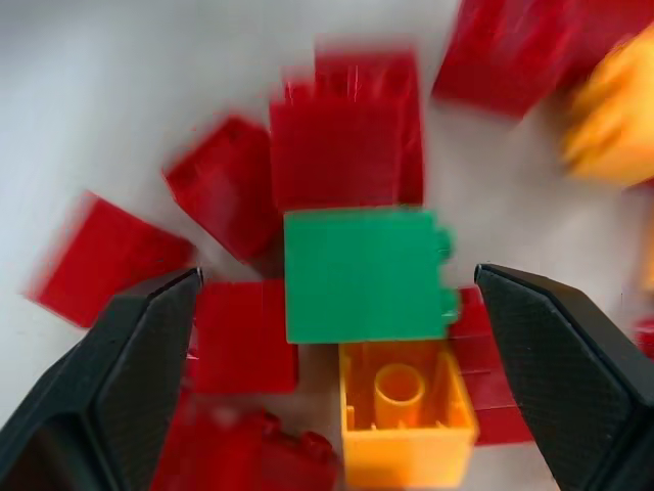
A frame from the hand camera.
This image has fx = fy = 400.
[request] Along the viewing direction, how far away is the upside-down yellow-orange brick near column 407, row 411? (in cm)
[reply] 10.2 cm
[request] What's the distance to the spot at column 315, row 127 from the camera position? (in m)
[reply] 0.103 m
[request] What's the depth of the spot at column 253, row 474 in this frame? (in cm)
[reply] 10.4 cm
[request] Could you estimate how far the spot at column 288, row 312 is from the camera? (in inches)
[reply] 3.8 in
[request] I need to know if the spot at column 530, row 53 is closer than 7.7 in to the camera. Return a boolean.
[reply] true
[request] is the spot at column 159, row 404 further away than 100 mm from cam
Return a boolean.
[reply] false
